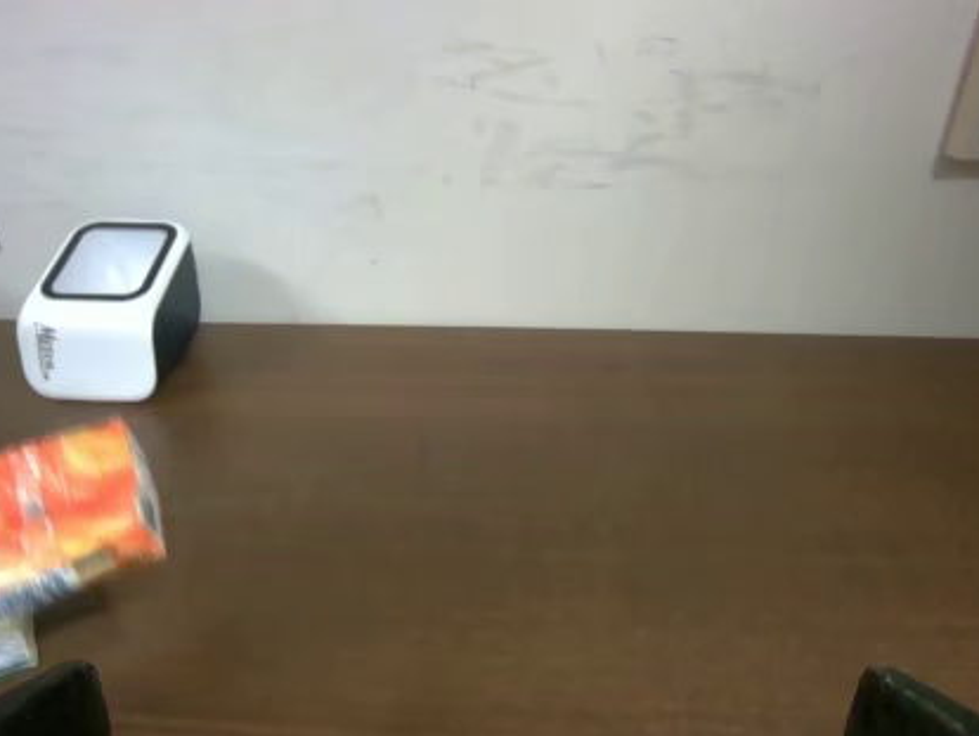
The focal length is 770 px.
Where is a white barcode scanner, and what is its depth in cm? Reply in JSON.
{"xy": [109, 318], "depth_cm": 48.6}
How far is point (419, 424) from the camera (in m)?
0.492
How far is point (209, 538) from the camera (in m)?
0.390
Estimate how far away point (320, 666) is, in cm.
31.7
